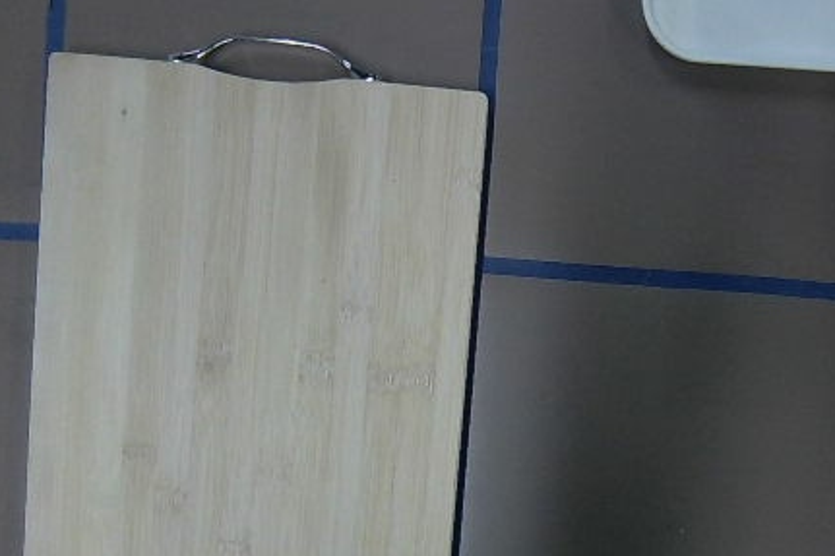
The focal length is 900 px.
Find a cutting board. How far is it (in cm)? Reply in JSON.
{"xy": [258, 247], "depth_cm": 50.1}
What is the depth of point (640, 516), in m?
0.530
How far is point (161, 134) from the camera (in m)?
0.499
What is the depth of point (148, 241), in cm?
50.1
